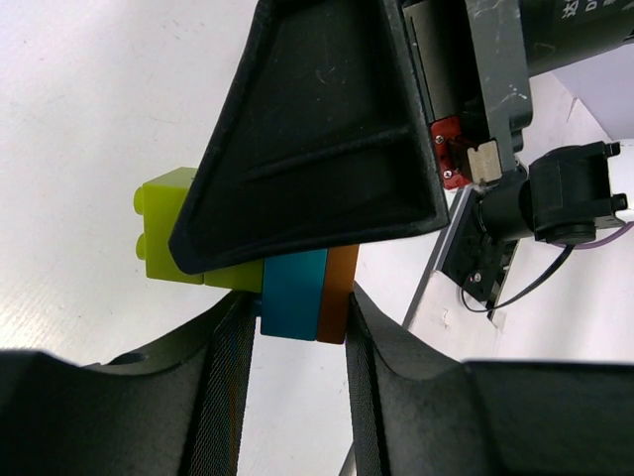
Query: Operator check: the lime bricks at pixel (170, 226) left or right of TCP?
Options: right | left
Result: left
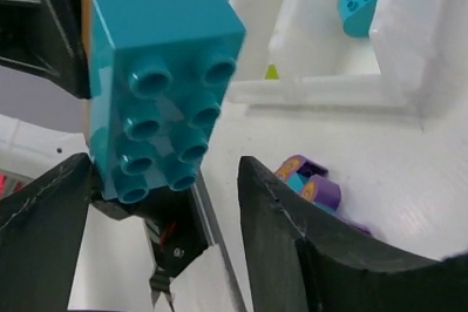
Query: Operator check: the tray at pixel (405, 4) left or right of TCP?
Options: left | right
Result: right
